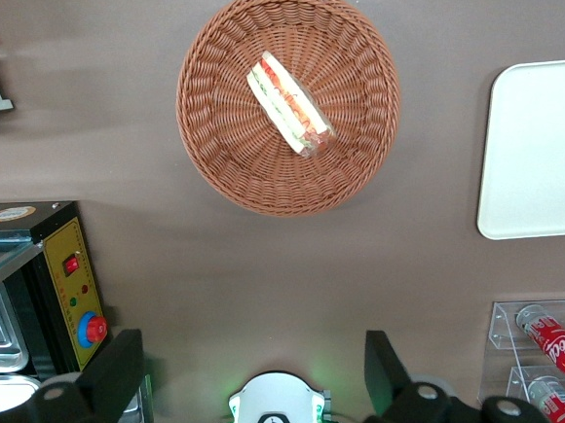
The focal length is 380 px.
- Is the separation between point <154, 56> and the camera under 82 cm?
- yes
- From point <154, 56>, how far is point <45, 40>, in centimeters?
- The distance is about 15.1 cm.
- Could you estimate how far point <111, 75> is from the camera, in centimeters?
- Roughly 53.9 cm from the viewpoint.
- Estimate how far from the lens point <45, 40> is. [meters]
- That's 0.525 m.
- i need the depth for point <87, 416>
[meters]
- About 0.090 m from the camera.
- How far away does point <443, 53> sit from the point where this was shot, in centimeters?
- Depth: 51.7 cm.
